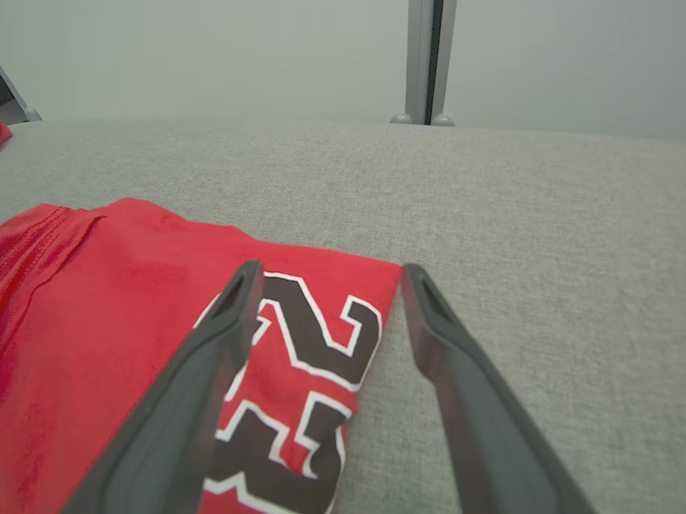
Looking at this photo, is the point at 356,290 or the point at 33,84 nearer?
the point at 356,290

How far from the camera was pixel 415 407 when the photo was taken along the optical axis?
0.140 meters

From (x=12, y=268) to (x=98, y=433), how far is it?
0.367 ft

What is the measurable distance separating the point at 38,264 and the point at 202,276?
9.4 centimetres

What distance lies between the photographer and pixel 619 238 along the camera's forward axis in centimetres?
19.6

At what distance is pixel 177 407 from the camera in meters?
0.062

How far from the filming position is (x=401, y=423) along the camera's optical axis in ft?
0.449

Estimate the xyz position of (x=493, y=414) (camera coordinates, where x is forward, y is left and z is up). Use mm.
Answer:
(65, -28, -29)

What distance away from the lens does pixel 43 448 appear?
0.377ft

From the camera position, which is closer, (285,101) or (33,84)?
(285,101)

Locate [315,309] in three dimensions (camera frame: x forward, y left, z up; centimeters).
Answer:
(14.8, 1.2, -2.2)

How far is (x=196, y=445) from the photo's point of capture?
0.200 feet

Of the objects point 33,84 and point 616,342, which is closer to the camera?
point 616,342

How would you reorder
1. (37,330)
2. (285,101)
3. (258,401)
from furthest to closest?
(285,101), (37,330), (258,401)

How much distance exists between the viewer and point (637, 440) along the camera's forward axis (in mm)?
126

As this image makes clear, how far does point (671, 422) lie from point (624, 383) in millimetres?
19

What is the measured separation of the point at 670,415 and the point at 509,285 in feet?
0.256

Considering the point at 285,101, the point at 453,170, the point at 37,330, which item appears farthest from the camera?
the point at 285,101

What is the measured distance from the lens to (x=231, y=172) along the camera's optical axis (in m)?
0.278

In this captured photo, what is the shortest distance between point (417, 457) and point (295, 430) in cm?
4.9

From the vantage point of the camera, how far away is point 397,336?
0.532 ft

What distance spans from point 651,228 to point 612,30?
0.401 m

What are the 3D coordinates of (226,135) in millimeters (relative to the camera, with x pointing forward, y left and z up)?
(343, 117, 121)
